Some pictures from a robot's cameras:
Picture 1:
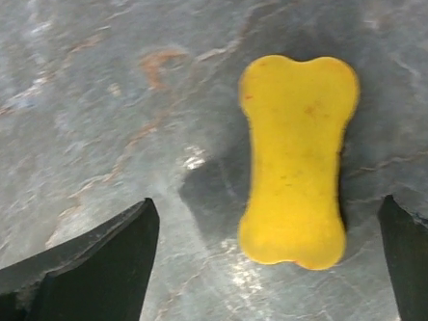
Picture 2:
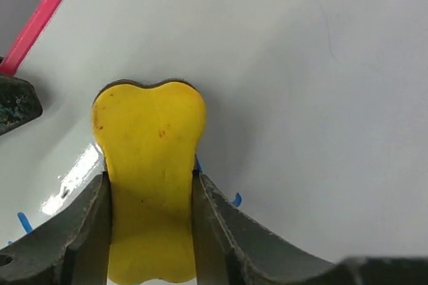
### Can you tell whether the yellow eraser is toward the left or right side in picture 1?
right

